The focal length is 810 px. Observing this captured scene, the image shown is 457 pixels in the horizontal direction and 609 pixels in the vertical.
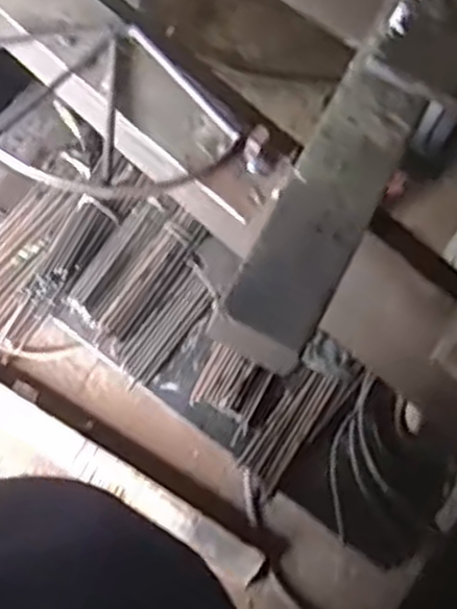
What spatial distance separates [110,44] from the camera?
1.608ft

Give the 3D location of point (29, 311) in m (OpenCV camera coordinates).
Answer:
(-0.245, 0.008, 0.977)

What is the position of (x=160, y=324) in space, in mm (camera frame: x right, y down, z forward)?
(-87, 24, 1017)

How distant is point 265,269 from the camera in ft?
1.407

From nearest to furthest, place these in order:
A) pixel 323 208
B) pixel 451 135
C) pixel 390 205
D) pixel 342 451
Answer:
pixel 323 208, pixel 342 451, pixel 451 135, pixel 390 205

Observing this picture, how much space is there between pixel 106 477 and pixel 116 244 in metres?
0.463

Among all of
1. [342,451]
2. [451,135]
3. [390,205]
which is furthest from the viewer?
[390,205]

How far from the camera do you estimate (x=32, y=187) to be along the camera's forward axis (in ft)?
3.400

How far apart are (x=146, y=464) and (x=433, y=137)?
2.310 feet

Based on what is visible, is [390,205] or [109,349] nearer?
[109,349]

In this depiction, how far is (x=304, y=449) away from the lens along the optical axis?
3.274ft

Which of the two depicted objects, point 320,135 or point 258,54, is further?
point 258,54

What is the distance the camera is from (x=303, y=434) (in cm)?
100.3

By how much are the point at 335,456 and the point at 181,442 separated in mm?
420

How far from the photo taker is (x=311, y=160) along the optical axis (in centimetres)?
44.1

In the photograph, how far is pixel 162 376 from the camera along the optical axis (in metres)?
1.010

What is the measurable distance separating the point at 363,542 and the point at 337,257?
62.0 cm

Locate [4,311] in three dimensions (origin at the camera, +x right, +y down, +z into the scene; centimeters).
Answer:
(-27.7, 0.8, 98.0)

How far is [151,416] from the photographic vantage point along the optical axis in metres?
1.368

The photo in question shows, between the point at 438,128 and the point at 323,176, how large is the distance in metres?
0.936

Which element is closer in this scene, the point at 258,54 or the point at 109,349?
the point at 109,349

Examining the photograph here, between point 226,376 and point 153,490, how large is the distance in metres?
0.386

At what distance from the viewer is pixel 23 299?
0.985 metres
